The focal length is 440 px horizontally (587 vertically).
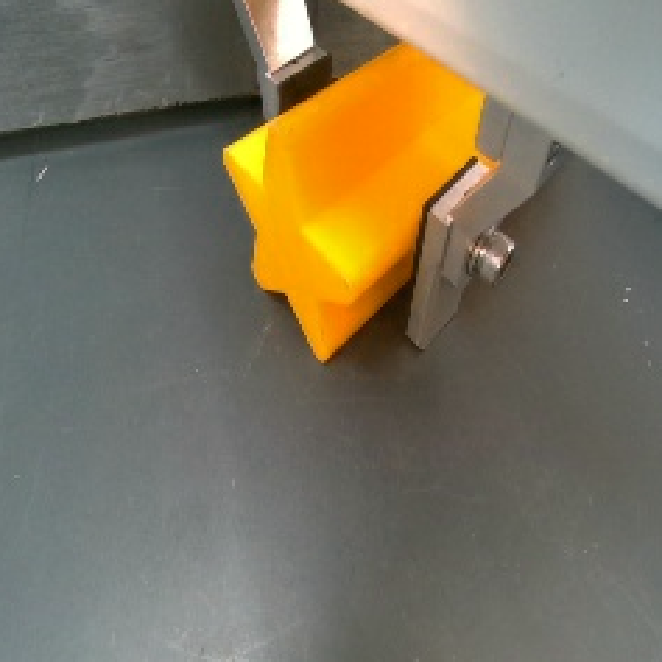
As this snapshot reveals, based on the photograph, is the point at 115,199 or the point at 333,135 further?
the point at 115,199

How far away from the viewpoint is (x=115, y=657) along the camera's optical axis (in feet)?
0.309

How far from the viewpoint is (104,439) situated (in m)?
0.118

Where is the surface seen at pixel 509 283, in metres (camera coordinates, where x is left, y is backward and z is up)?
(-0.061, -0.149, 0.012)

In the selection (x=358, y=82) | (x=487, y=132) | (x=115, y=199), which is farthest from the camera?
(x=115, y=199)

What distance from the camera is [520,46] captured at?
0.205ft

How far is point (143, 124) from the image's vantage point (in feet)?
0.605

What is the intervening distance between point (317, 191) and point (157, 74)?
0.103 m

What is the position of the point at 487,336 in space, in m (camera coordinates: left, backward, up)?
(-0.050, -0.138, -0.001)

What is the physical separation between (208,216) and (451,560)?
11.8cm

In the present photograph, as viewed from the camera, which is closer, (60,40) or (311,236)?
(311,236)

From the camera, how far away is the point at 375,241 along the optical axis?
11.2 centimetres

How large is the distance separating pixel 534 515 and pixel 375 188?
78 millimetres

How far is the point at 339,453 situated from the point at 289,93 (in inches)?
3.40

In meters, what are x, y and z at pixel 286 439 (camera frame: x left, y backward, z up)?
(0.012, -0.120, -0.022)

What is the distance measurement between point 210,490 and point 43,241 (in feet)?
0.319

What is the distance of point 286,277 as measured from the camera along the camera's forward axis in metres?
0.129

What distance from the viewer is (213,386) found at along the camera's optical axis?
127mm

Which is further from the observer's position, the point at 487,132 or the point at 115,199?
the point at 115,199

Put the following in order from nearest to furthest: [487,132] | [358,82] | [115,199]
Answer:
[487,132], [358,82], [115,199]

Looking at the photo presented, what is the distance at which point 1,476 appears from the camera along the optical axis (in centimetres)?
11.3

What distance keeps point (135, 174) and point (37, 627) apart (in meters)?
0.122

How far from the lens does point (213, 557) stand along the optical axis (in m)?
0.105
